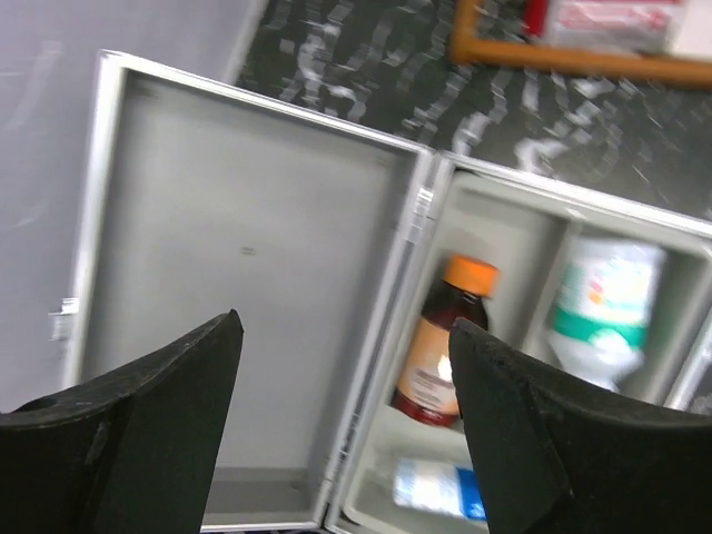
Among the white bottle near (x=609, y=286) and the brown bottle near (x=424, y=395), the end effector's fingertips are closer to the brown bottle.
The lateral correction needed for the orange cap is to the right.
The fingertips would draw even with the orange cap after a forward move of seven centimetres.
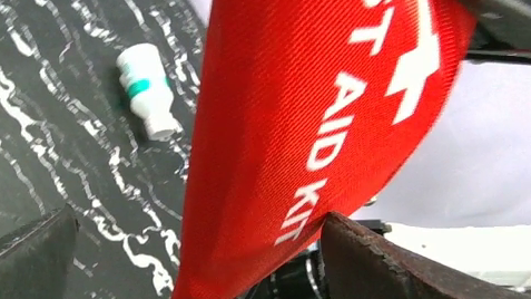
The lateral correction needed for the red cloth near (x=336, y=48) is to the right.
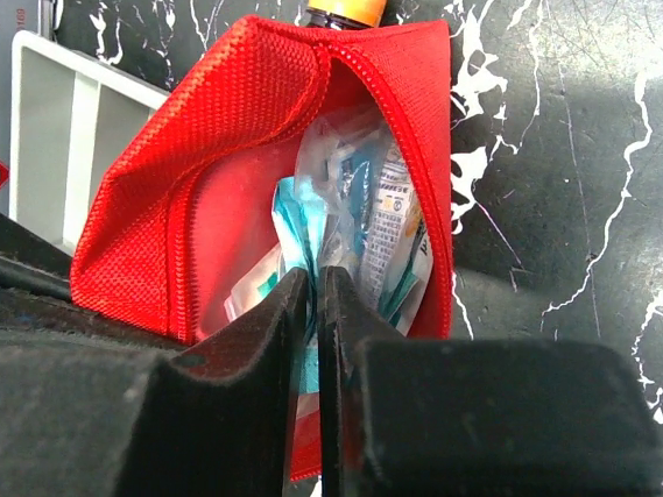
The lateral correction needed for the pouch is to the left.
